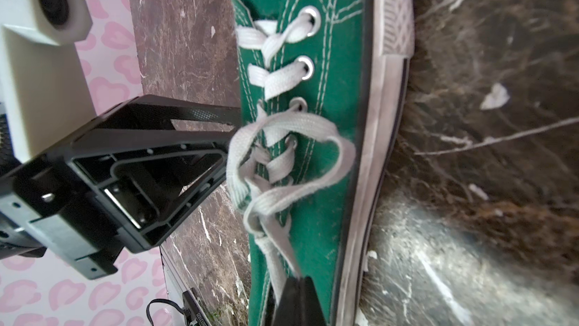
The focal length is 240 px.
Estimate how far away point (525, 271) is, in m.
0.084
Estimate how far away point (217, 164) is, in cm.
13.4
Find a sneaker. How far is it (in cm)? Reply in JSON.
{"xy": [324, 17], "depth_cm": 9.1}
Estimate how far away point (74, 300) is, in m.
0.554
